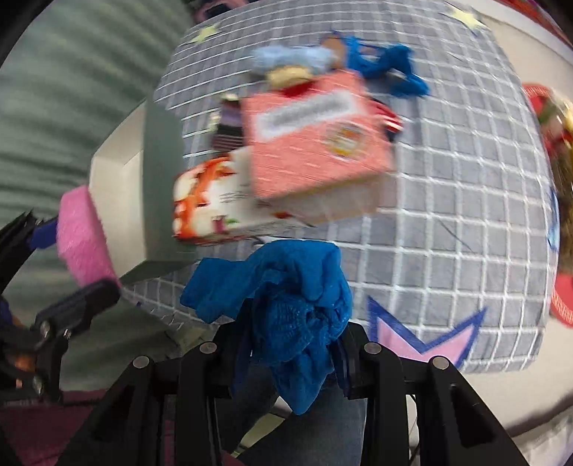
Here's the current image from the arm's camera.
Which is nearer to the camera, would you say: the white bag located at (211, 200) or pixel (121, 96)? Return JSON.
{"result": "white bag located at (211, 200)"}
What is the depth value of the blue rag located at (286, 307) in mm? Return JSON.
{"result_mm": 83}
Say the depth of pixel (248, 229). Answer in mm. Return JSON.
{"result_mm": 235}
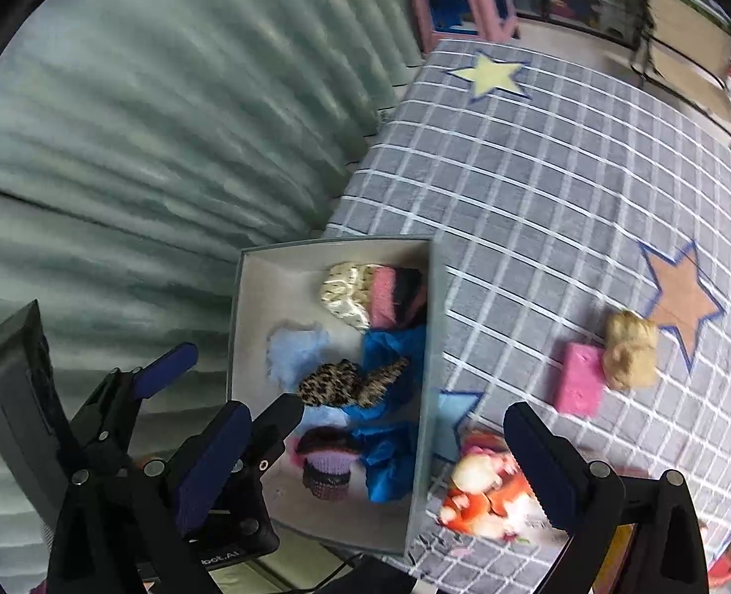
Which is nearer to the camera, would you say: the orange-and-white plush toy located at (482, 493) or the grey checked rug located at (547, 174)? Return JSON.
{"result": "orange-and-white plush toy"}
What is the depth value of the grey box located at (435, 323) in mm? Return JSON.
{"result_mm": 235}
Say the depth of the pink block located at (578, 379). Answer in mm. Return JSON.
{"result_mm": 226}
